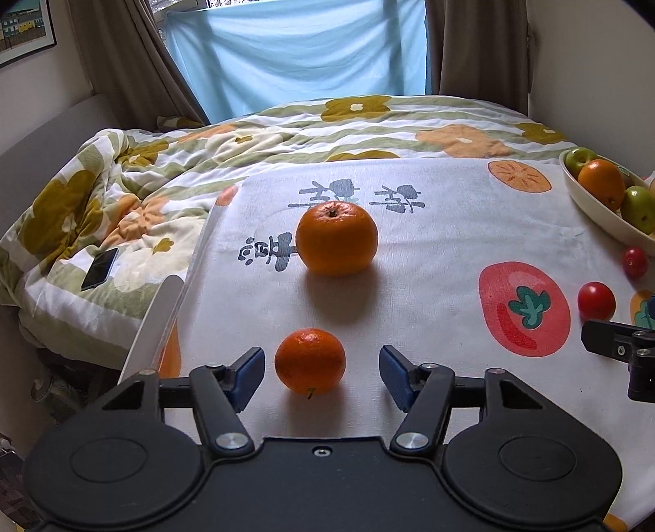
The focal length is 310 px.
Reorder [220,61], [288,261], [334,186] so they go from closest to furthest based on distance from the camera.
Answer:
1. [288,261]
2. [334,186]
3. [220,61]

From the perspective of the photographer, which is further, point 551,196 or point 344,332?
point 551,196

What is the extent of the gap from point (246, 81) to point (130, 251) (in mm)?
1158

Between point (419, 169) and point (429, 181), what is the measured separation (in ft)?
0.103

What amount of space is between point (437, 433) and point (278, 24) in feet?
5.425

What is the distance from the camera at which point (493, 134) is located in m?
0.797

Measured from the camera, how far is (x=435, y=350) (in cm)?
17.2

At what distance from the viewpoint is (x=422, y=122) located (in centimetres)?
87.8

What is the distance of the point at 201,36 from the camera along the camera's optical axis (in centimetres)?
106.5

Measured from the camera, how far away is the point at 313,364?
5.80 inches

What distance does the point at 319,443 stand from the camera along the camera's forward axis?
0.208 feet

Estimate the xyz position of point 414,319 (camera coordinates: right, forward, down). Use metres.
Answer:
(0.059, 0.190, 0.022)

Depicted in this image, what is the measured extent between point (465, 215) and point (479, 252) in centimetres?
5.0

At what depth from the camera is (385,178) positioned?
1.022 ft

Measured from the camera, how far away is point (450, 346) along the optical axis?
17.2 cm

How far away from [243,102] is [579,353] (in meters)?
1.683

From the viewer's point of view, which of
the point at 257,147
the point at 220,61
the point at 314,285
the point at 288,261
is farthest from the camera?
the point at 220,61

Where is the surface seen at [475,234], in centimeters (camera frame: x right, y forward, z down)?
(13.0, 23.5, -4.3)

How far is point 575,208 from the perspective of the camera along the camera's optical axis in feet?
0.801

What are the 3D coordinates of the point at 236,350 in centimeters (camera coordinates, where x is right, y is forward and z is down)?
(-5.6, 19.1, 4.3)

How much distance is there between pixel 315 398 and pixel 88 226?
83.4 cm

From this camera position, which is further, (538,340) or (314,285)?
(314,285)

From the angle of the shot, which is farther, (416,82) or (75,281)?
(416,82)
